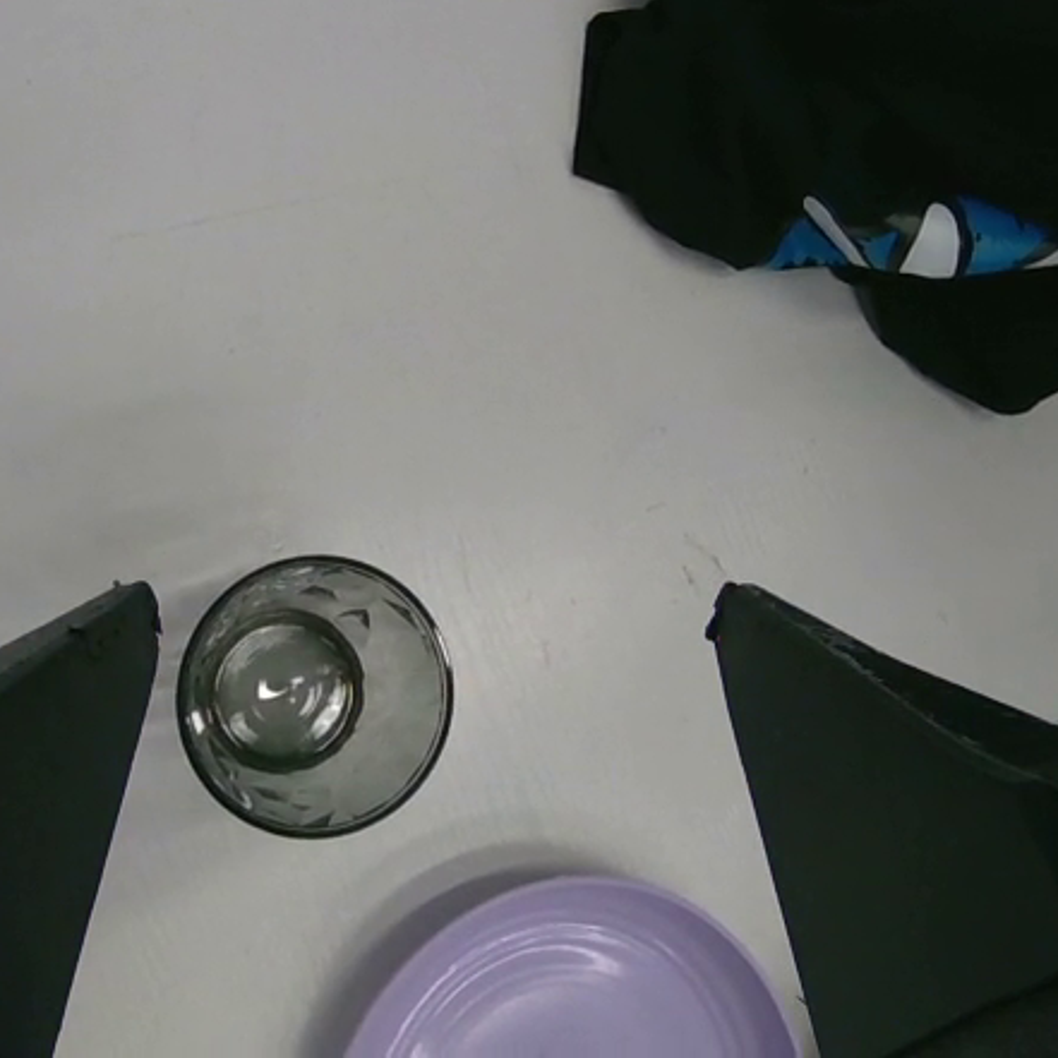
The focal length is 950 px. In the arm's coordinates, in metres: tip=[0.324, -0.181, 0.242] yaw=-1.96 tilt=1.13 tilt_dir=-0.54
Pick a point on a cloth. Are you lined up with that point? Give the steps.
Cloth: at (896, 97)
Where the gripper would land, going straight down: (265, 667)
Gap right in the image ≈ 0.220 m
Gap up in the image ≈ 0.215 m
Image right, in the arm's axes = (cos(yaw), sin(yaw)) = (cos(-1.96), sin(-1.96)) = (-0.379, -0.925)
Image up, in the arm's axes = (-sin(yaw), cos(yaw)) = (0.925, -0.379)
Move = gap right × image right + gap up × image up = 0.220 × (-0.379, -0.925) + 0.215 × (0.925, -0.379) = (0.115, -0.285) m
New position = tip + move = (0.324, -0.181) + (0.115, -0.285) = (0.439, -0.466) m
Length of the move = √(0.115² + (-0.285)²) = 0.307 m
Lined up (within 0.02 m)? 0.307 ≥ 0.02, so no
